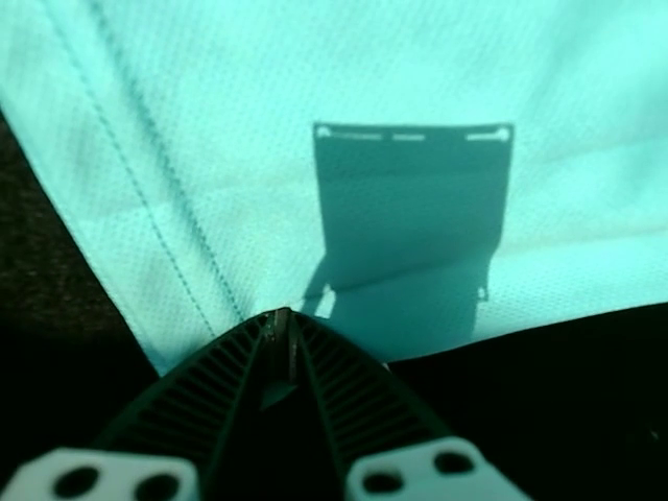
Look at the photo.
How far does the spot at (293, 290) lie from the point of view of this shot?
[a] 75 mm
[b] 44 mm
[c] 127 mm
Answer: c
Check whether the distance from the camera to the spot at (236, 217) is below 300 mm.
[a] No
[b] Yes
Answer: b
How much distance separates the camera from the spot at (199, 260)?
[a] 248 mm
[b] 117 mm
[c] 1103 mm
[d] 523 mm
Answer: b
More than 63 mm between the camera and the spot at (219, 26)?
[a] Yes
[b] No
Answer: a
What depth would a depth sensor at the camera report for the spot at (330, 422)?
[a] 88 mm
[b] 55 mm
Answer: a
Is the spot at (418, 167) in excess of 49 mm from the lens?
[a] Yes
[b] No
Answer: a
